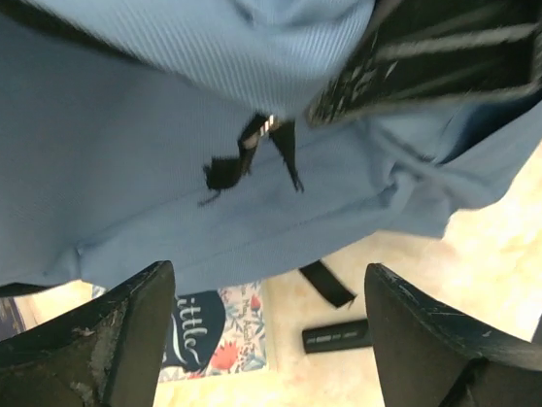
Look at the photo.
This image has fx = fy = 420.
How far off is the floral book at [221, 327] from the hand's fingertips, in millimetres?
299 mm
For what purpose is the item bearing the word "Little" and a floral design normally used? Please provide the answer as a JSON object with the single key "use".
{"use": "reading"}
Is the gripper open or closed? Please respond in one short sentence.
The gripper is open.
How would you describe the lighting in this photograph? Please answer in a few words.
Bright, with a washed-out pale surface.
